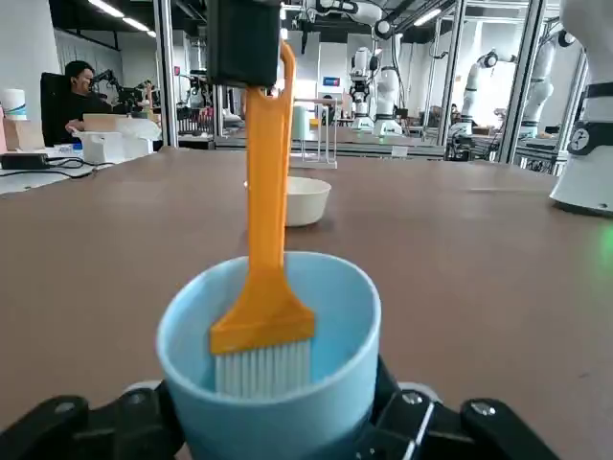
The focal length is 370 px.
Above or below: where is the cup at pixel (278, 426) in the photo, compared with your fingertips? below
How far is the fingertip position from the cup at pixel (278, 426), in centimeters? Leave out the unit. 6.8
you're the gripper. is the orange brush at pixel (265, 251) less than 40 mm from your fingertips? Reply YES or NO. NO
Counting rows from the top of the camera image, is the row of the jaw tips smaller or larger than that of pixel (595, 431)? smaller
